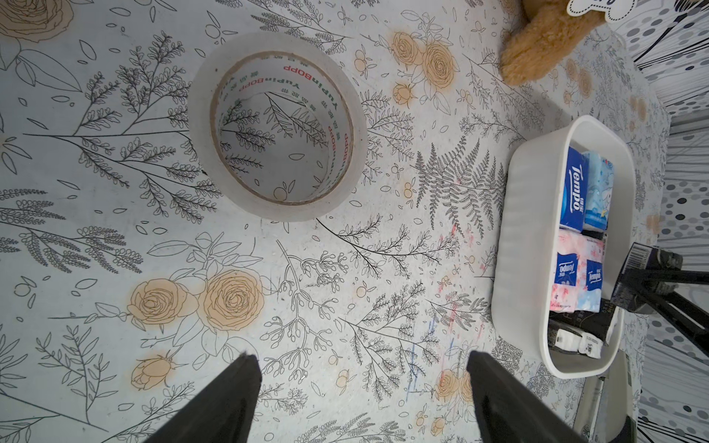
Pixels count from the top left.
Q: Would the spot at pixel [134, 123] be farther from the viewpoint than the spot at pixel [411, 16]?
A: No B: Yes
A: A
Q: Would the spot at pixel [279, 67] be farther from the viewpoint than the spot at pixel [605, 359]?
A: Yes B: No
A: B
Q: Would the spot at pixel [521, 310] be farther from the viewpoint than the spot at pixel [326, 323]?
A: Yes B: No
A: A
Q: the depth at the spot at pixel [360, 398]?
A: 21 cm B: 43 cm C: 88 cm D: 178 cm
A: A
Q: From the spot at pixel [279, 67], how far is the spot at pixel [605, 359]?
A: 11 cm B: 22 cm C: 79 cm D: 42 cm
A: D
